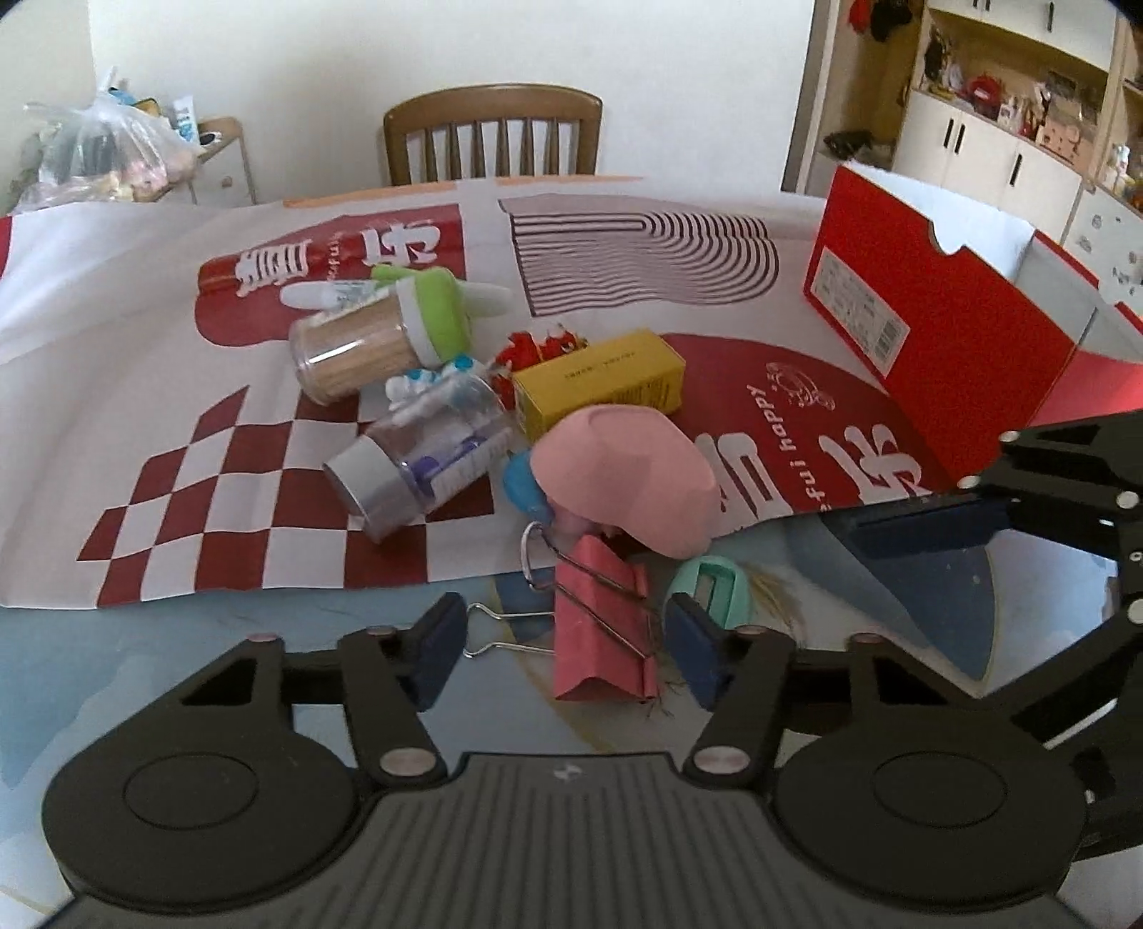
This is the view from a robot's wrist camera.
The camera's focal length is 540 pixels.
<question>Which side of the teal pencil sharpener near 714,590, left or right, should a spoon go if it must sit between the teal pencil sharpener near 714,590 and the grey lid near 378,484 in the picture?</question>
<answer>Left</answer>
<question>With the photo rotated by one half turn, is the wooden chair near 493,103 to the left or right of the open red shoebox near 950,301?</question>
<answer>Right</answer>
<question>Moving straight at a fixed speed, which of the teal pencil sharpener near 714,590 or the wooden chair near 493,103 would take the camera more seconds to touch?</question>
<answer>The wooden chair</answer>
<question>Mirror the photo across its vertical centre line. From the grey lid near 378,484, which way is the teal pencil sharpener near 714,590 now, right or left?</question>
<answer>Left</answer>
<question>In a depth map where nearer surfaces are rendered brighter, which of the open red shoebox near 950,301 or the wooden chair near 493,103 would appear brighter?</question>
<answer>The open red shoebox</answer>
